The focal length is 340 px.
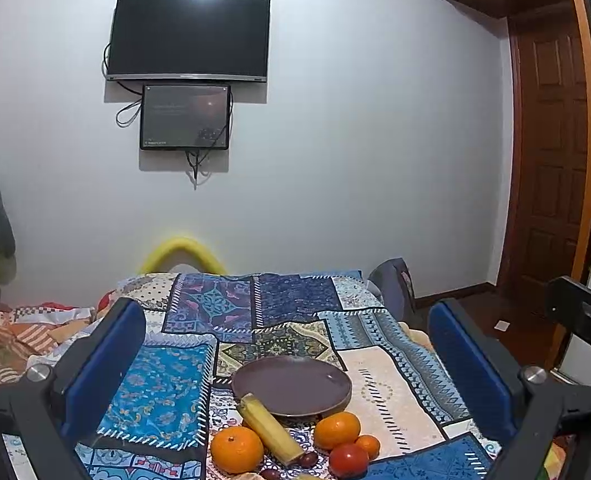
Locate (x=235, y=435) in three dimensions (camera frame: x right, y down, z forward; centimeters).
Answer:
(-7.2, 24.4, 36.8)

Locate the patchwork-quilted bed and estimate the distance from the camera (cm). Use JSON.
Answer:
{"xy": [153, 395], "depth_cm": 46.1}

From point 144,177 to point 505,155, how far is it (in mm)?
2249

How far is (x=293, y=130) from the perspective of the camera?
1.552 metres

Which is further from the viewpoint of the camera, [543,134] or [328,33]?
[543,134]

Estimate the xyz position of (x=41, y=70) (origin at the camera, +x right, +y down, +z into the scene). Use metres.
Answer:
(-1.180, -0.748, 1.107)

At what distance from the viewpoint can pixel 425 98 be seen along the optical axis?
172.7 centimetres

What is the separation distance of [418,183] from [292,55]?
983 millimetres

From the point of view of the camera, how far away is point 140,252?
1474mm

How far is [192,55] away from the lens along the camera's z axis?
4.140 feet

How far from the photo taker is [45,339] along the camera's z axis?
72.2cm

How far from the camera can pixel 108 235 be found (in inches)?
55.40

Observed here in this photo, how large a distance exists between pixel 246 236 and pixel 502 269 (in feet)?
5.907

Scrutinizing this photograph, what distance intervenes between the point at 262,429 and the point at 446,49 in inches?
84.12

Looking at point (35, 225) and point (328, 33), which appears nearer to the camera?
point (35, 225)

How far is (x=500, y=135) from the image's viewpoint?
1980 millimetres

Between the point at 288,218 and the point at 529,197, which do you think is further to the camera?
the point at 529,197

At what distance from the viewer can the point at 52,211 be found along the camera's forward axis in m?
1.292
